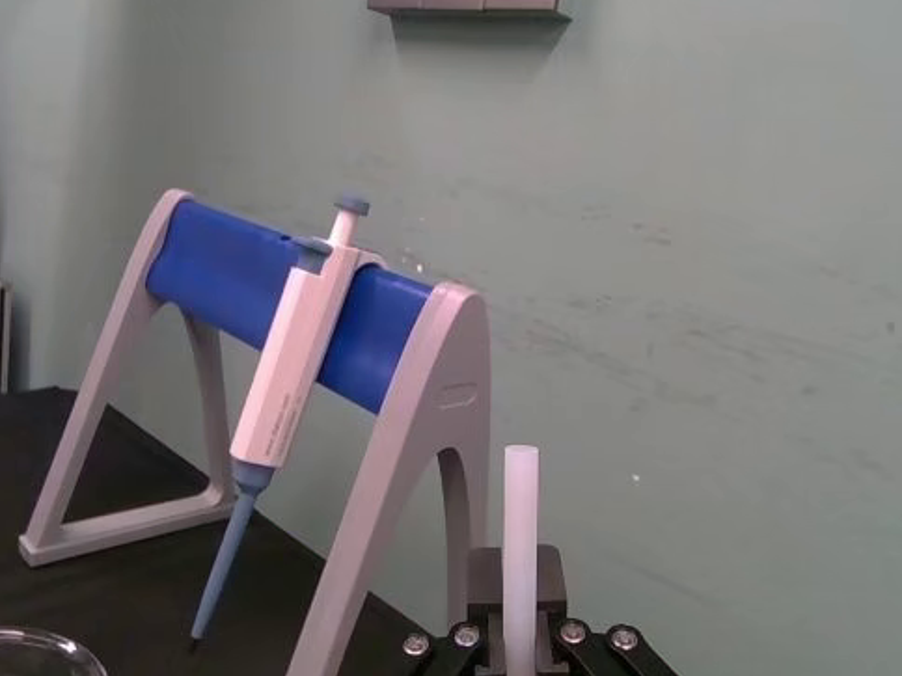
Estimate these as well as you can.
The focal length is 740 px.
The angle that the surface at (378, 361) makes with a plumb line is 15°.
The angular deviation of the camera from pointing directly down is 77°.
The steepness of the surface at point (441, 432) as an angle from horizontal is 90°.
